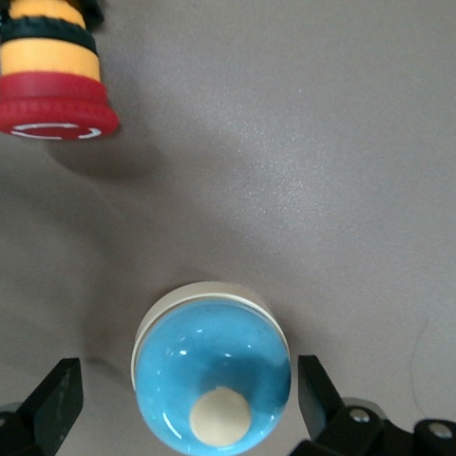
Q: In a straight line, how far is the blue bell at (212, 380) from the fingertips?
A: 0.046 meters.
